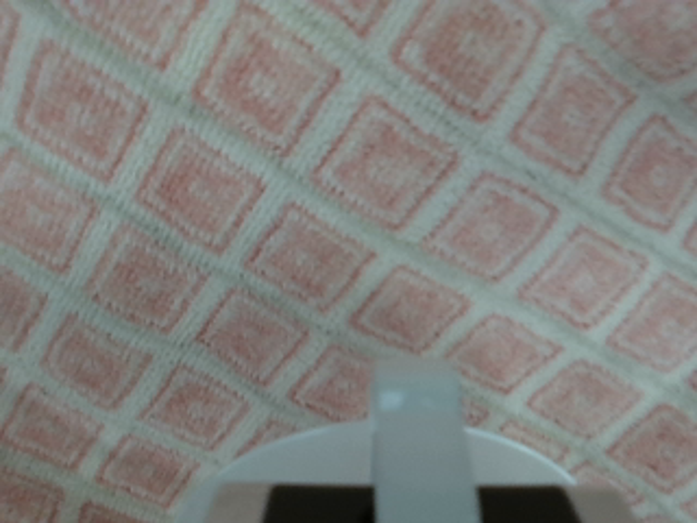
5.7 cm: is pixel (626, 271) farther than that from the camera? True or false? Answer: true
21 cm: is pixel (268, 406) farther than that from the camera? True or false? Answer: false
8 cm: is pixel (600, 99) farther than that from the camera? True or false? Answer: true
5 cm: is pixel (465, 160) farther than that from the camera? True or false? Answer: true
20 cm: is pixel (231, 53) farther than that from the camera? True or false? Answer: false
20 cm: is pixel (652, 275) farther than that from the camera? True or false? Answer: false
